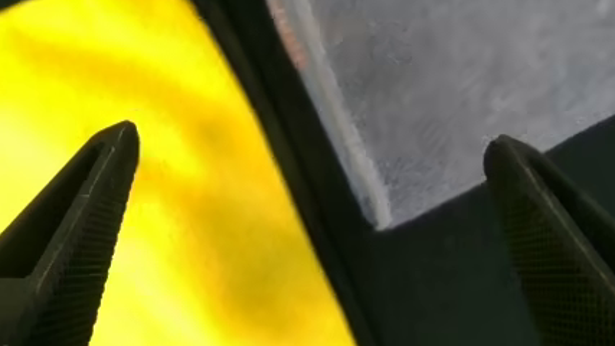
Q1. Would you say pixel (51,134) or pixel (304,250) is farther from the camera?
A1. pixel (304,250)

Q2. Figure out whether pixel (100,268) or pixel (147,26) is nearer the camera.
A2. pixel (100,268)

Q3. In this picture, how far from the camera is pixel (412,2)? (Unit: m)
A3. roughly 0.179 m

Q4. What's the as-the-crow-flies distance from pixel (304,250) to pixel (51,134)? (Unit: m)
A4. roughly 0.110 m

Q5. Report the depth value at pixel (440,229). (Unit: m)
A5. roughly 0.211 m

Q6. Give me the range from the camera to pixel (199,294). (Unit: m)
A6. roughly 0.187 m

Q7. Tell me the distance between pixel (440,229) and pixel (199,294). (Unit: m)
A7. roughly 0.108 m

